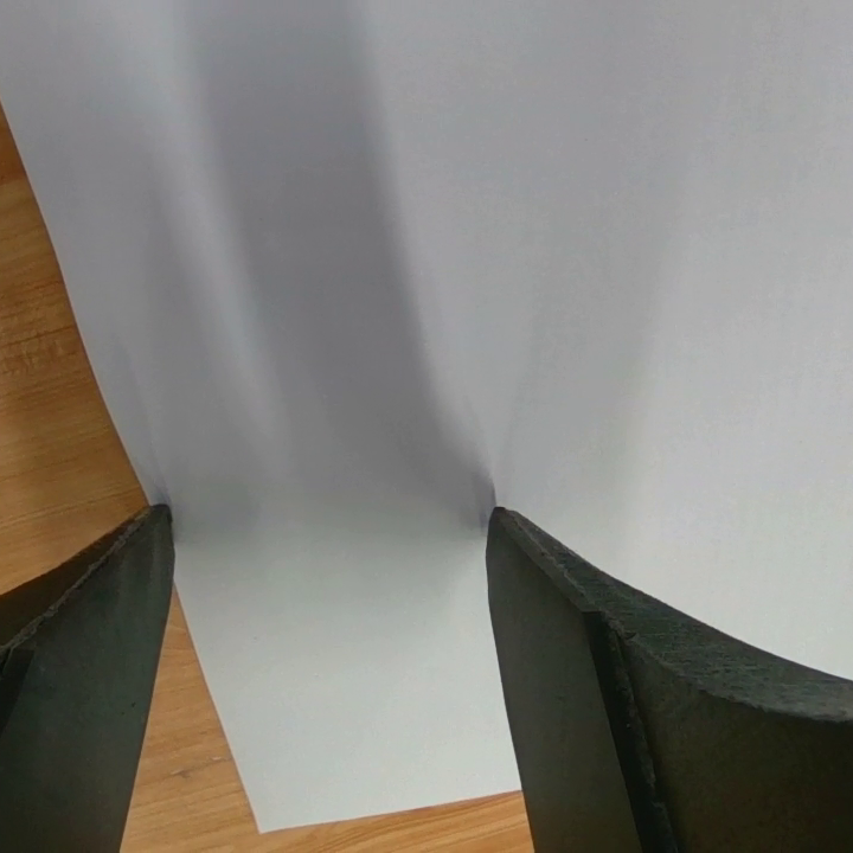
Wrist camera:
Compute the distance from the fingertips to the paper located at (x=610, y=264). I need it in meters. Reply in plain English.
=> From the end effector fingertips to the paper located at (x=610, y=264) it is 0.073 m.
